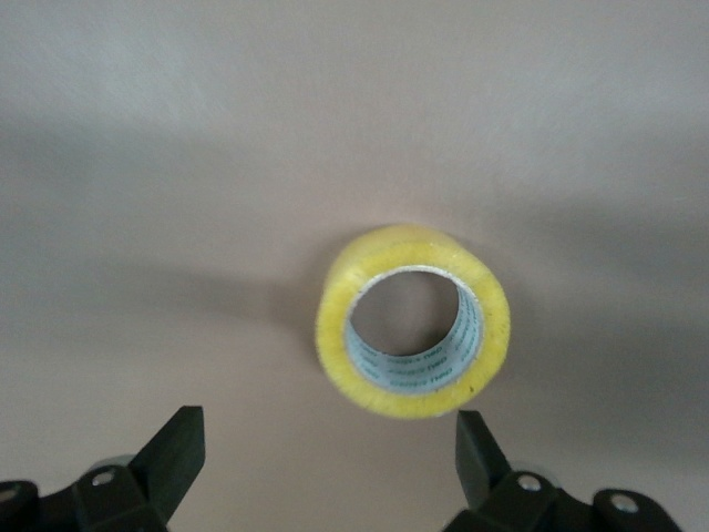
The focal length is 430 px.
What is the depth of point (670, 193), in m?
0.27
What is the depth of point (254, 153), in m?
0.26
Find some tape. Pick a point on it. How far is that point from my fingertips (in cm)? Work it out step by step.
Where the fingertips would meet: at (331, 433), depth ≈ 16.4 cm
Tape: at (429, 382), depth ≈ 24.6 cm
Forward = object depth − fingertip depth = 24.6 − 16.4 = 8.2 cm
Right of the fingertips ≈ 5.1 cm
Down from the fingertips ≈ 0.2 cm
Total distance = √(forward² + right² + down²) = √(8.2² + 5.1² + 0.2²) = 9.7 cm
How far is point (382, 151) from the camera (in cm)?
25.8
